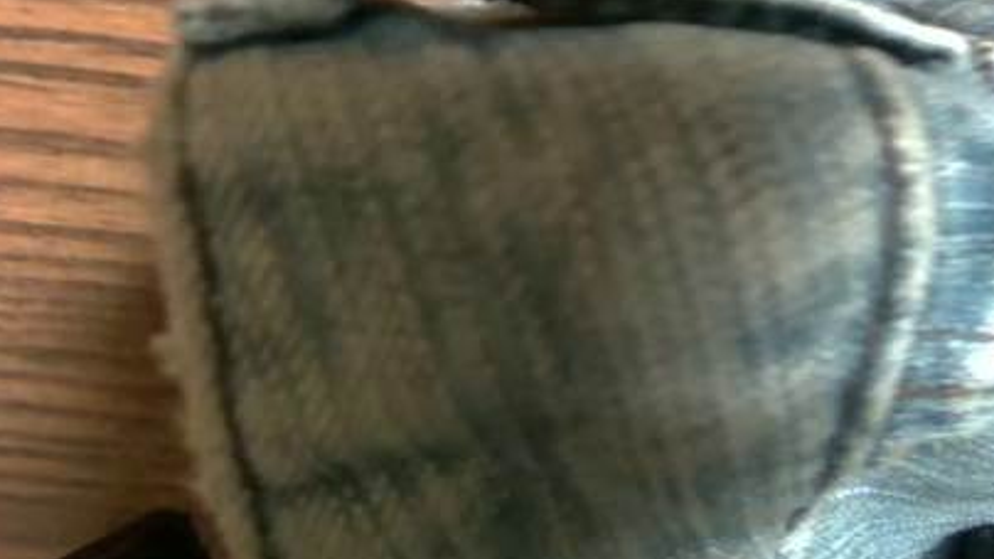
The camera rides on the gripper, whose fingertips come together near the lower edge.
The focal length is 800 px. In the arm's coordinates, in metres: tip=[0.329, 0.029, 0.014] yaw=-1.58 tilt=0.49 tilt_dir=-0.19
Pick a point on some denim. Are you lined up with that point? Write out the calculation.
Denim: pixel (695, 414)
Going straight down, the gripper lands at: (558, 503)
Offset right in the image ~ 0.012 m
Offset up in the image ~ 0.018 m
Image right, in the arm's axes = (cos(yaw), sin(yaw)) = (cos(-1.58), sin(-1.58)) = (-0.009, -1.000)
Image up, in the arm's axes = (-sin(yaw), cos(yaw)) = (1.000, -0.009)
Move = offset right * image right + offset up * image up = 0.012 * (-0.009, -1.000) + 0.018 * (1.000, -0.009) = (0.018, -0.012) m
Target = tip + move = (0.329, 0.029) + (0.018, -0.012) = (0.347, 0.017) m
Distance to move = sqrt(0.018**2 + (-0.012)**2) = 0.022 m
Lined up (within 0.02 m)? 0.022 >= 0.02, so no
